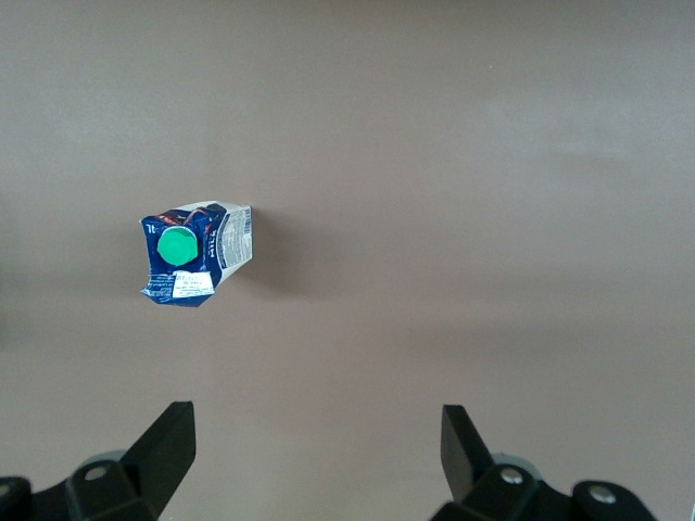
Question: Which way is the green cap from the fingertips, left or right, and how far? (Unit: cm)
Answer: 13.2 centimetres to the left or so.

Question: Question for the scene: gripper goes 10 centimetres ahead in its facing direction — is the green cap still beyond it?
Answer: yes

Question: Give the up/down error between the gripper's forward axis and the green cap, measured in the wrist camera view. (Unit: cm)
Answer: Target offset 5.0 centimetres up.

